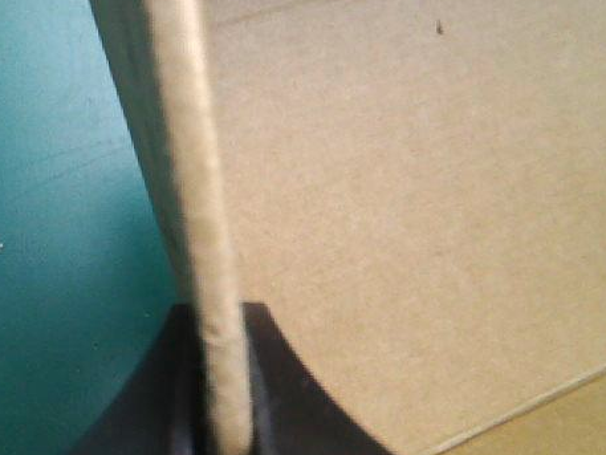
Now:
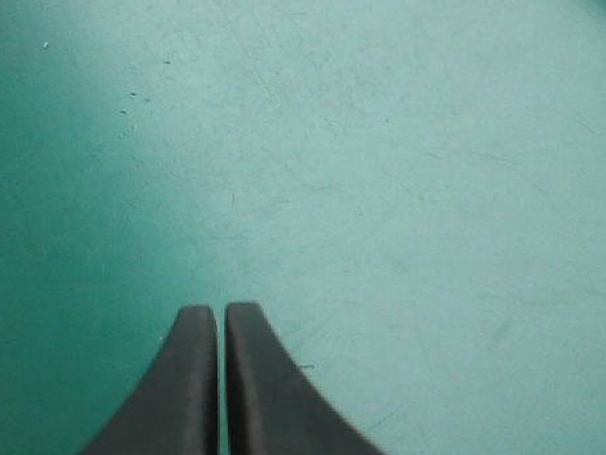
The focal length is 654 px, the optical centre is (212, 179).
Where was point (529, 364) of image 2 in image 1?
out of view
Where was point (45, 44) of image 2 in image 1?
[4, 250]
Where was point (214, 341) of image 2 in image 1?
on the gripper
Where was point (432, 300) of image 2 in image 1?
out of view
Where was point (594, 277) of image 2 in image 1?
out of view
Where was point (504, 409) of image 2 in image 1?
out of view
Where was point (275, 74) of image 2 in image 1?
hidden
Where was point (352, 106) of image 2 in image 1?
hidden
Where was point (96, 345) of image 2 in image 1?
out of view
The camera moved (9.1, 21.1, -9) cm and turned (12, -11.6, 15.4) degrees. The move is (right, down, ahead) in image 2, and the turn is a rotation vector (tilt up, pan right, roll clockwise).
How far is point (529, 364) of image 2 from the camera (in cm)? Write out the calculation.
In image 1: out of view, so can't triangulate
Depth by eye ≈ 31.9 cm
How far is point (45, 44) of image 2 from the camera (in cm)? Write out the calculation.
In image 1: (4, 250)
Lens distortion: small
Corrected for the turn = (4, 250) rotated by (-12, 11.6, -15.4) degrees = (179, 424)
Shift in y = 424 - 44 = 380 px
Pixels from centre = 424 - 179 = 245 px
Depth = (focal length · move down - pixels from centre · move ahead) / shift = (654 · 21.1 - 245 · (-9)) / 380 = (13799.4 - (-2205)) / 380 = 16004.4 / 380 = 42.1 cm
